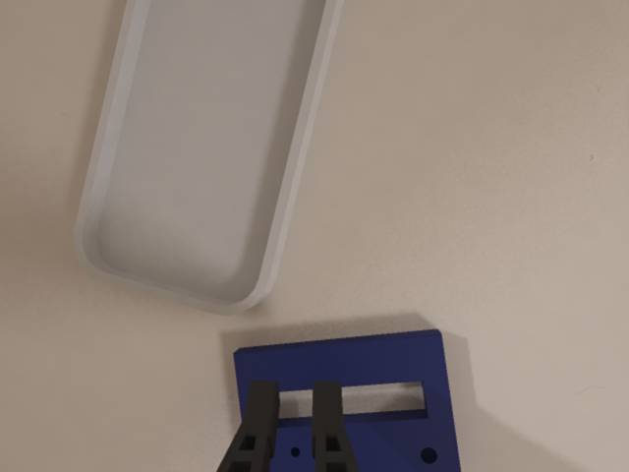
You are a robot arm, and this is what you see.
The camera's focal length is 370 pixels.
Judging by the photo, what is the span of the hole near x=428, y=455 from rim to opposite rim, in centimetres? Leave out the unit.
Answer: 0.7
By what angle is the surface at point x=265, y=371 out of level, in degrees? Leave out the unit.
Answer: 0
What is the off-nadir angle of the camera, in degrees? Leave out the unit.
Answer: 8
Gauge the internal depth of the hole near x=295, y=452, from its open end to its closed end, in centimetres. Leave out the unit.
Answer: 0.5
